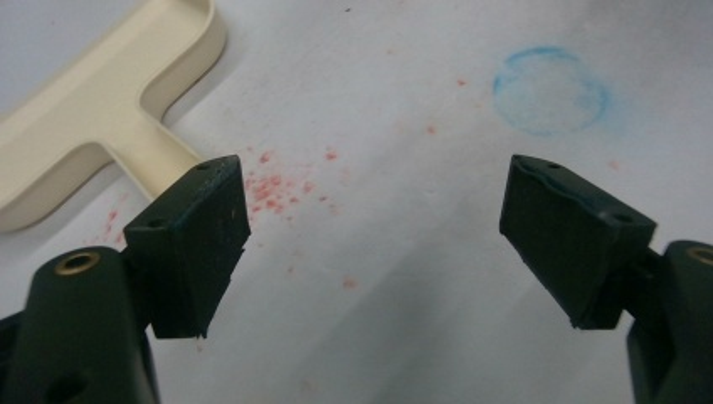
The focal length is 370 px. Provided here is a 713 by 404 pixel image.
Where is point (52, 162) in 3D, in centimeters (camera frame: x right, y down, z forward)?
(-14.3, -1.9, 17.0)

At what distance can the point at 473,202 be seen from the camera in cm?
14.2

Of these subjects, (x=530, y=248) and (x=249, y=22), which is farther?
(x=249, y=22)

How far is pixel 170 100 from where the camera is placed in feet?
0.643

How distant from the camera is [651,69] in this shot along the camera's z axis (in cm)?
15.1

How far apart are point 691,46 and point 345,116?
0.489ft

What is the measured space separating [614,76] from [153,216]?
0.589ft

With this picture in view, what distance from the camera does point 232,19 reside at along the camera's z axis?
0.224 meters

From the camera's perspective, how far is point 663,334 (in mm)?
64

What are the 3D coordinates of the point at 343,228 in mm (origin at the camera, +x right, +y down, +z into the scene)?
(-5, 10, 149)

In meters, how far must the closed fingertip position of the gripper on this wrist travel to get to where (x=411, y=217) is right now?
0.042

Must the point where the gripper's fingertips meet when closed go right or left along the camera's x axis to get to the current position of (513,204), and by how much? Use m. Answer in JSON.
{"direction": "right", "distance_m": 0.038}

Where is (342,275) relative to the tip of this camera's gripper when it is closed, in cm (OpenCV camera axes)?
(-1.0, 3.3, 3.3)

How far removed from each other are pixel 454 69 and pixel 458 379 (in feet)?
0.435

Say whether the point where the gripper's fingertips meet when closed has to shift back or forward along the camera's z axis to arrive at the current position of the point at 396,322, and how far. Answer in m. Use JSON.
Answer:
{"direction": "forward", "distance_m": 0.021}

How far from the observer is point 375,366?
12.4cm

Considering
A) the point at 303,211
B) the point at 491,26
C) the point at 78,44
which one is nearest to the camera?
the point at 303,211

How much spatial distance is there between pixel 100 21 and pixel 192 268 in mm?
271

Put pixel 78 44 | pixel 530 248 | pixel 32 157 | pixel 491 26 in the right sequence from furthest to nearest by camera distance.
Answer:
pixel 78 44
pixel 32 157
pixel 491 26
pixel 530 248

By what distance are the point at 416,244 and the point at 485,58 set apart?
0.321 ft

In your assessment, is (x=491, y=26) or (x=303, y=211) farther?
(x=491, y=26)

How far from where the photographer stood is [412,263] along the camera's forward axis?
5.39 inches

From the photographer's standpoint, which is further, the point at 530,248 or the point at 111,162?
the point at 111,162

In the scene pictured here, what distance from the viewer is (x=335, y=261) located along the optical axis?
5.64 inches

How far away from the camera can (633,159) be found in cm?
13.7

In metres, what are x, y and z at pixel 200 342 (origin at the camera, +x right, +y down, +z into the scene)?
(-0.060, 0.054, 0.140)

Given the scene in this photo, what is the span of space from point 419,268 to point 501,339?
36 mm
